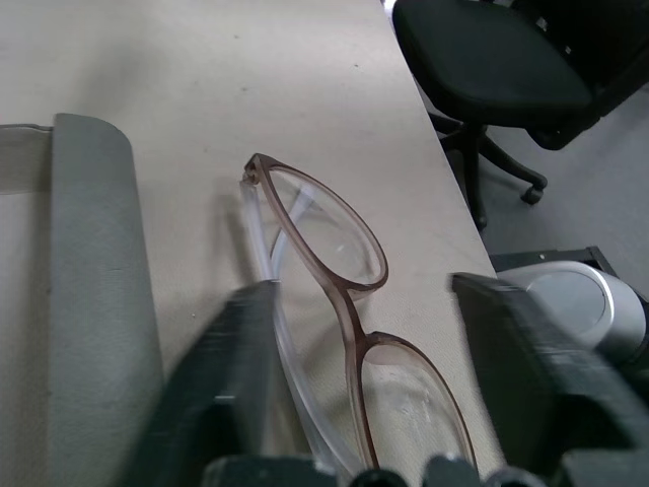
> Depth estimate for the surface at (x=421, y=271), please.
Around 14.5 centimetres
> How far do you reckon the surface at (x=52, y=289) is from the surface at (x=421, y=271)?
Around 11.1 centimetres
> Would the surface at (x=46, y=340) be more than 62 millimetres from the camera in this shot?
Yes
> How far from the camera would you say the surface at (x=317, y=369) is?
Around 11.8 centimetres
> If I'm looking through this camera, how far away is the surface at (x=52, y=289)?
Around 8.9 centimetres
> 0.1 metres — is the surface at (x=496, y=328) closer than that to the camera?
Yes
